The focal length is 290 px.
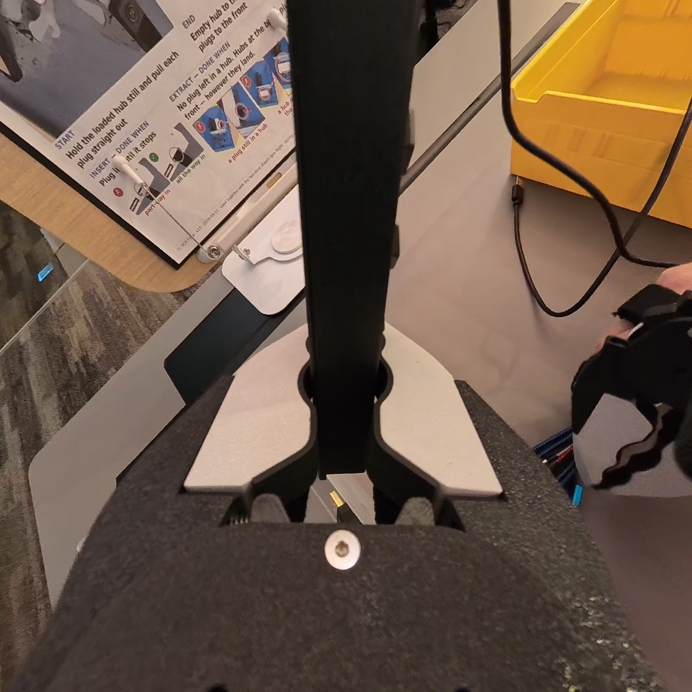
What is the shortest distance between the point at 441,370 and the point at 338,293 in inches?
1.88

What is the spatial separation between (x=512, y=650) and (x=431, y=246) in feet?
1.237

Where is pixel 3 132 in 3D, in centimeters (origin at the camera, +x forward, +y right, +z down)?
(19.9, -23.5, -14.6)

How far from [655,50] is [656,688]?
22.58 inches

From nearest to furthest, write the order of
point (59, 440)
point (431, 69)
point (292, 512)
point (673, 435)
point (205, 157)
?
point (673, 435) → point (205, 157) → point (292, 512) → point (59, 440) → point (431, 69)

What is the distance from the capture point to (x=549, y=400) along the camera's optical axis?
0.265m

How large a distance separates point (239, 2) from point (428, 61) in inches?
16.56

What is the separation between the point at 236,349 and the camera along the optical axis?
1.340 feet

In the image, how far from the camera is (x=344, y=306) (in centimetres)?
7.5

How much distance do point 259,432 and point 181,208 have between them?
0.271 metres

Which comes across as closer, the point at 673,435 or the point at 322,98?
the point at 322,98

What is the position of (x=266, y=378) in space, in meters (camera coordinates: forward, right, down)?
(0.093, -0.025, 0.010)

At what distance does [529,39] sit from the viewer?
0.443 metres

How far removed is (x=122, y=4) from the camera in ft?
0.663

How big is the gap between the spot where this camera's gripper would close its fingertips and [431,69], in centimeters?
59.6

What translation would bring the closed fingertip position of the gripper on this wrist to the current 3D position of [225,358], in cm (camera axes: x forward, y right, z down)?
(26.5, -16.9, 2.6)

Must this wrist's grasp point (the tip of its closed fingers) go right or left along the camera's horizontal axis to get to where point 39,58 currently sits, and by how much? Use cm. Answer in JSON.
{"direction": "left", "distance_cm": 20.4}

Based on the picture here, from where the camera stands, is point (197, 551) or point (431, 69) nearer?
point (197, 551)

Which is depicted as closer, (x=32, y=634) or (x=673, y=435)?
(x=673, y=435)

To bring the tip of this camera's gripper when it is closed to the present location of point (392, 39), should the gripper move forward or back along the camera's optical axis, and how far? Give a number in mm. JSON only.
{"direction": "back", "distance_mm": 98}

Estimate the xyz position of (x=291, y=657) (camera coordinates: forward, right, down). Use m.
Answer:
(0.039, -0.007, 0.041)

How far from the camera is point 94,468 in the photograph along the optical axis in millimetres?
414

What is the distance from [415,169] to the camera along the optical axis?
1.384 ft

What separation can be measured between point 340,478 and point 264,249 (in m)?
0.350

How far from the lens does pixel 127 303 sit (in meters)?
1.799

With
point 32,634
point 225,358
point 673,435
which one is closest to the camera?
point 673,435

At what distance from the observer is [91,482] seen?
0.405 metres
